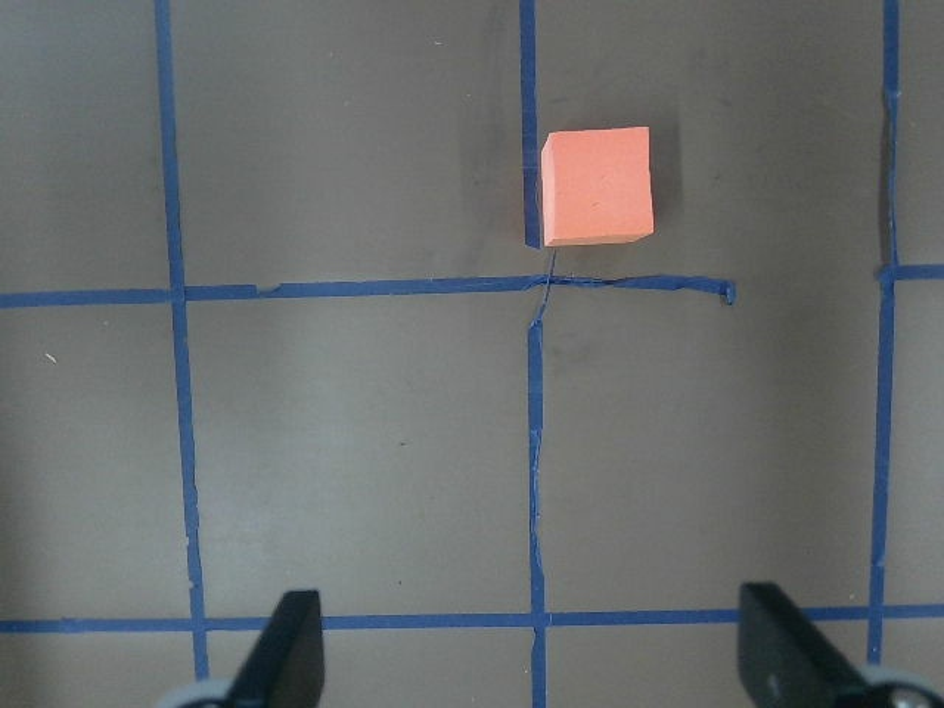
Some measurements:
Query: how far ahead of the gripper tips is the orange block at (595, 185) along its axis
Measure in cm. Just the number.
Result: 25.5
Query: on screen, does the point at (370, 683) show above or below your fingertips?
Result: below
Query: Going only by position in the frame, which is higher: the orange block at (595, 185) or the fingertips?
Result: the orange block at (595, 185)
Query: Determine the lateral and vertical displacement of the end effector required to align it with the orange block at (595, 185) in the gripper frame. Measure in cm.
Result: right: 5.6; up: 13.2
